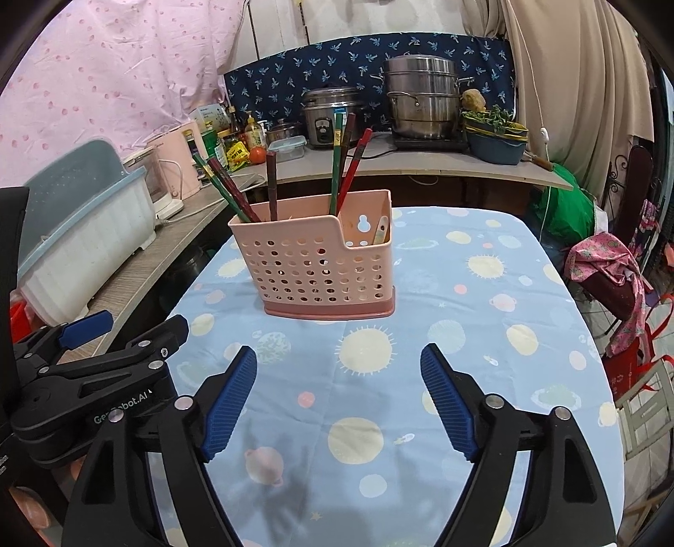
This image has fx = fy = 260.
Q: Give the depth of the spot at [289, 377] relative to the camera. I need it in centimetres.
A: The spot at [289, 377] has a depth from the camera of 28.5 cm.
Q: From the camera, how far is the spot at [480, 170] (centimetres)?
A: The z-distance from the camera to the spot at [480, 170] is 64.6 cm.
Q: What's the camera depth reading for the spot at [121, 245] (centimetres)?
A: The distance from the camera to the spot at [121, 245] comes out to 40.1 cm.
Q: Taking depth into account, what's the distance between the spot at [121, 245] and the spot at [318, 127] (centimetres)?
A: Measured in 3D, the distance from the spot at [121, 245] to the spot at [318, 127] is 80.4 cm.
Q: What's the spatial distance between the spot at [290, 211] and the spot at [480, 170] (centimetres)?
A: The segment joining the spot at [290, 211] and the spot at [480, 170] has a length of 63.3 cm.
Q: Which has more distance from the camera: the spot at [318, 127] or the spot at [290, 211]?
A: For the spot at [290, 211] versus the spot at [318, 127], the deeper object is the spot at [318, 127].
